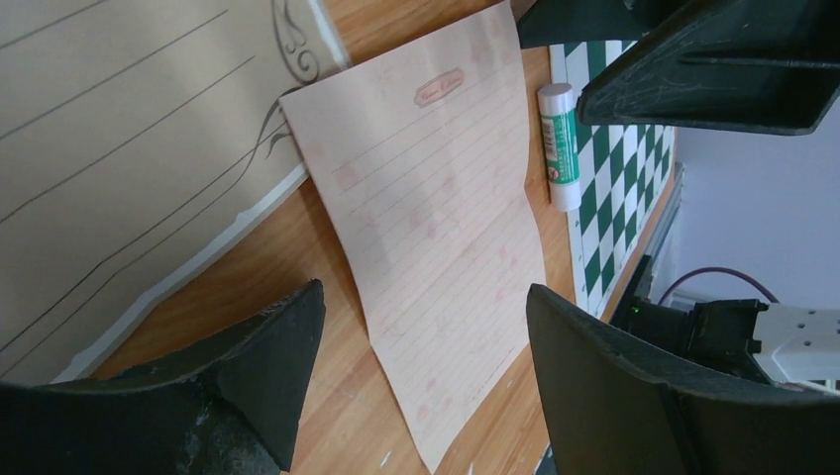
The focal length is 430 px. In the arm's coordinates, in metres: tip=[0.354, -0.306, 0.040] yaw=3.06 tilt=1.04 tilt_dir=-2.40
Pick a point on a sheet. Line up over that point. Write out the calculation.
Sheet: pixel (409, 126)
Spot straight below the gripper: (371, 276)
Offset right in the image: about 0.021 m
Offset up in the image: about 0.058 m
Image right, in the arm's axes = (cos(yaw), sin(yaw)) = (cos(3.06), sin(3.06)) = (-0.997, 0.082)
Image up, in the arm's axes = (-sin(yaw), cos(yaw)) = (-0.082, -0.997)
Move = offset right * image right + offset up * image up = 0.021 * (-0.997, 0.082) + 0.058 * (-0.082, -0.997) = (-0.026, -0.056) m
New position = tip + move = (0.354, -0.306) + (-0.026, -0.056) = (0.328, -0.362) m
Distance to move = sqrt((-0.026)^2 + (-0.056)^2) = 0.062 m
Lined up already (within 0.02 m)? 0.062 >= 0.02, so no
